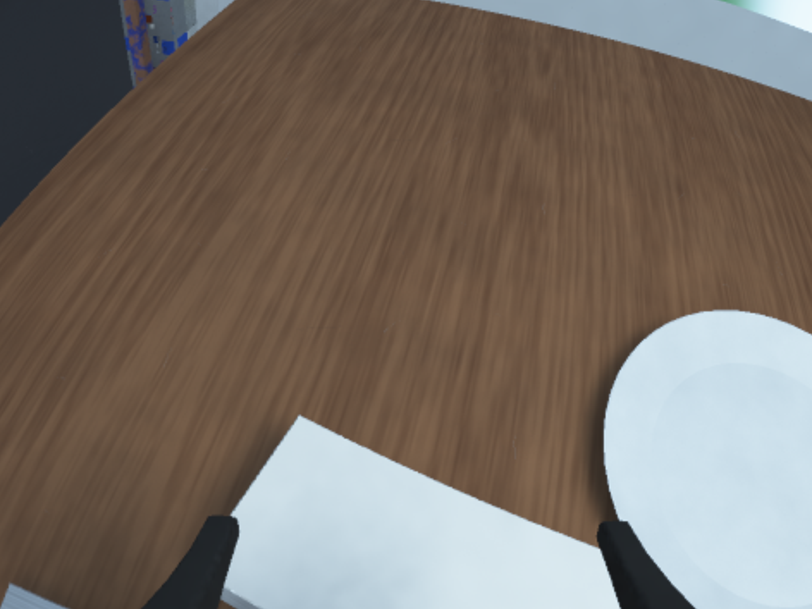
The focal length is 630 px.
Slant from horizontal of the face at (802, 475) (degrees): 0
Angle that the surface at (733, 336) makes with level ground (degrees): 23
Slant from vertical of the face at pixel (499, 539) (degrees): 90
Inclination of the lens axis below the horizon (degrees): 49
